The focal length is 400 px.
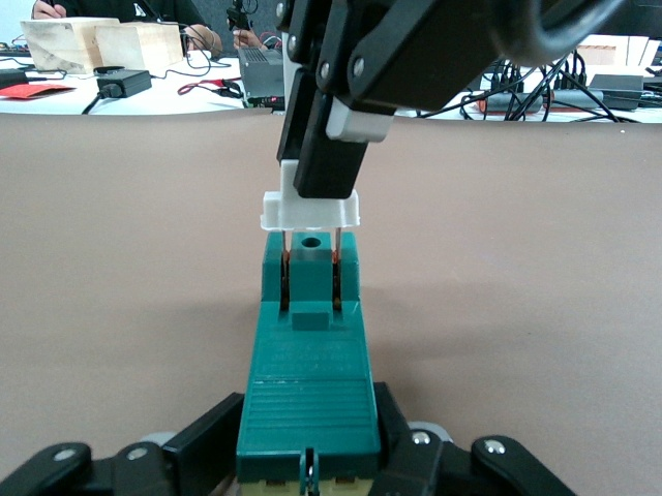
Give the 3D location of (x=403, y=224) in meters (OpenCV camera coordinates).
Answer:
(0.051, -0.020, 0.291)

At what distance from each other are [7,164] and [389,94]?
42.5cm

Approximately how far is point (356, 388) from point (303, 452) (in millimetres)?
27

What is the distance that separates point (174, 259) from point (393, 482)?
0.199 metres

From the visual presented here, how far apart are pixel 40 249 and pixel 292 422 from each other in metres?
0.229

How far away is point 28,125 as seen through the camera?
0.492 meters

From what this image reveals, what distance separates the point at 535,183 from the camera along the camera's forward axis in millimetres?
361

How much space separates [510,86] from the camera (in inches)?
23.62

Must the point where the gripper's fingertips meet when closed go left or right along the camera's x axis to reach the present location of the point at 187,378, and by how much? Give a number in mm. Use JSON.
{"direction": "left", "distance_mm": 52}

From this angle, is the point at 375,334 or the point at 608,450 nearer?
the point at 608,450

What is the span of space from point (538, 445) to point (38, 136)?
0.555 m

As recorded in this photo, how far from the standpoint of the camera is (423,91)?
0.350 feet

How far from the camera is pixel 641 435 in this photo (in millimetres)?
152

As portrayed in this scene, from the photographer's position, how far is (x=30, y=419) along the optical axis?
0.153 meters

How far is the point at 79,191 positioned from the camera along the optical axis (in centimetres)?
33.0

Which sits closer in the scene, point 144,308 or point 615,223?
point 144,308

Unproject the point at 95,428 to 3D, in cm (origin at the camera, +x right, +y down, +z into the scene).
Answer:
(-9.0, 6.6, 15.0)

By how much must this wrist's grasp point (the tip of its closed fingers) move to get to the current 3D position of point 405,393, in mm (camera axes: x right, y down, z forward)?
(40, -4, 2)

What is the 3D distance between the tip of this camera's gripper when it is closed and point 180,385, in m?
0.054

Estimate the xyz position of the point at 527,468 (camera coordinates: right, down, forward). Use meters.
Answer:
(0.048, 0.054, 0.099)

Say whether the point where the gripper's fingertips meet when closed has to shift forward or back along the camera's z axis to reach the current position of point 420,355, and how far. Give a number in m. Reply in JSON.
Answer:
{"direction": "forward", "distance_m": 0.019}

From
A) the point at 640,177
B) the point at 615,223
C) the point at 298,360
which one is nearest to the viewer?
the point at 298,360

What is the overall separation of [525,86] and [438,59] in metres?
0.625

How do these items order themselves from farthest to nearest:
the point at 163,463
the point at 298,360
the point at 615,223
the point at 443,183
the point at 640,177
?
the point at 640,177
the point at 443,183
the point at 615,223
the point at 298,360
the point at 163,463

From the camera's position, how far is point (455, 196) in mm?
334

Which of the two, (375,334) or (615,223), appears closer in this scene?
(375,334)

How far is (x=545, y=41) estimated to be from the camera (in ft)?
0.263
